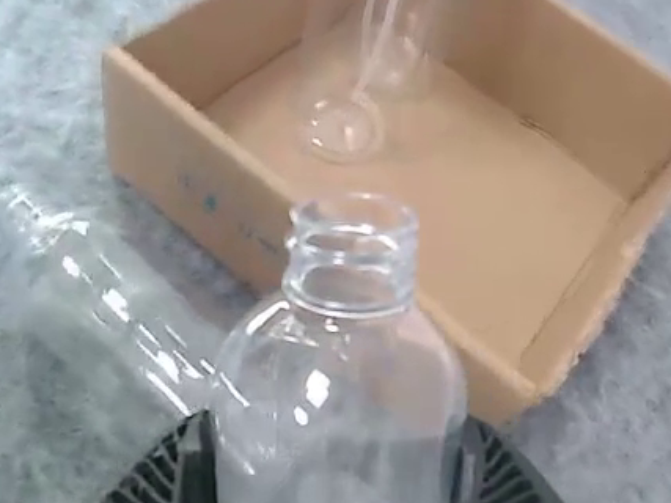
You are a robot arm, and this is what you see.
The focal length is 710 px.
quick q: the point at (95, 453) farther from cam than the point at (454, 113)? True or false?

False.

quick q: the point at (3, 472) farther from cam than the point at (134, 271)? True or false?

False.

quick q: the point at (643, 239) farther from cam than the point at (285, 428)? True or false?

True.

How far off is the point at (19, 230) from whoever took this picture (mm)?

231

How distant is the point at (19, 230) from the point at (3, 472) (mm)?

80

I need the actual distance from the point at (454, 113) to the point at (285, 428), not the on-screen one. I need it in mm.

214

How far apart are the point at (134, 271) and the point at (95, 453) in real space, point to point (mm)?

62

